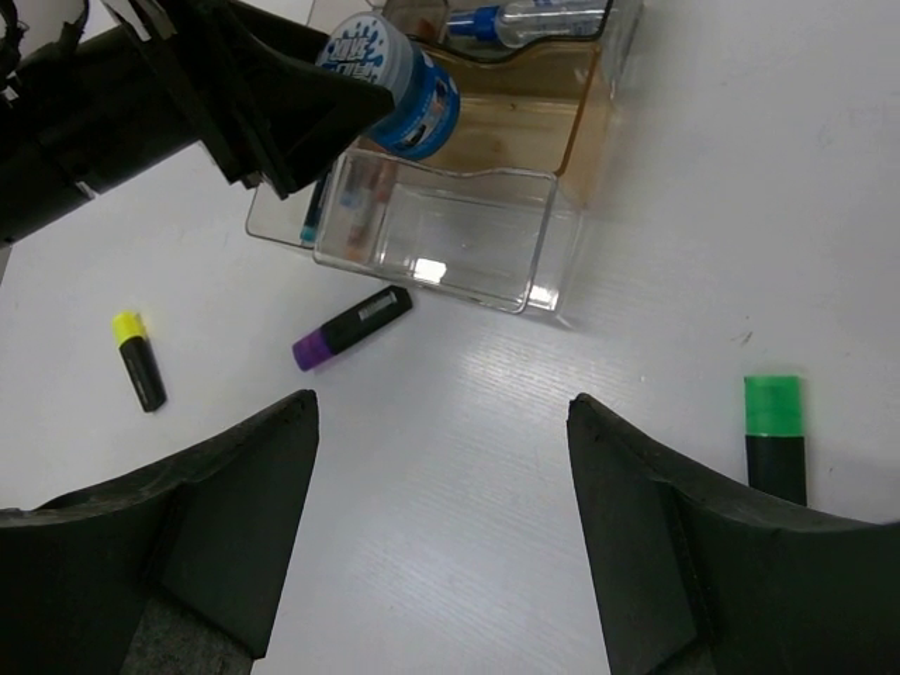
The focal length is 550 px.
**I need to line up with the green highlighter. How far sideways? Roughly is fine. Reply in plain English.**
My estimate is 17 cm to the right.

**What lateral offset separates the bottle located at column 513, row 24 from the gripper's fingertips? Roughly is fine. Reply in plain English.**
I'd say 4 cm to the right.

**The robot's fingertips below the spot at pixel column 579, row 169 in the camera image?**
Yes.

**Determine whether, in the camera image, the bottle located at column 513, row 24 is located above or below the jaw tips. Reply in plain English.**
The bottle located at column 513, row 24 appears above the jaw tips in the camera image.

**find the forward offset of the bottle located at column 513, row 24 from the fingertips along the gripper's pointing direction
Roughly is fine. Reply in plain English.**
Still 32 cm.

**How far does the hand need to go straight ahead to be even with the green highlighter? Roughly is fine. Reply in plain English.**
6 cm more.

